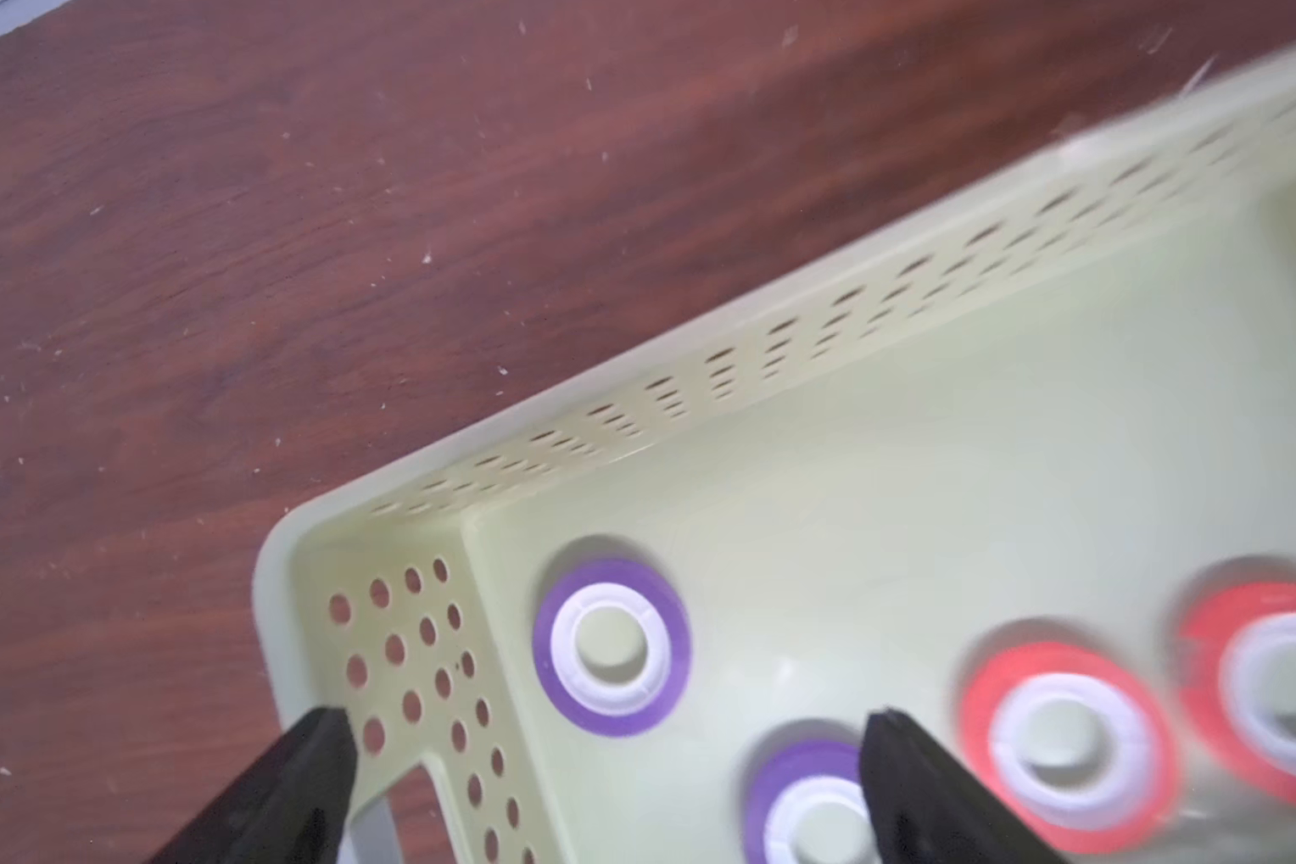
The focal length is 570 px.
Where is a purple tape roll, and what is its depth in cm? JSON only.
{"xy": [606, 582], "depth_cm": 19.1}
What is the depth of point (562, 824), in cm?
19.1
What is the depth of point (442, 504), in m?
0.169
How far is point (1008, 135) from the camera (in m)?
0.189
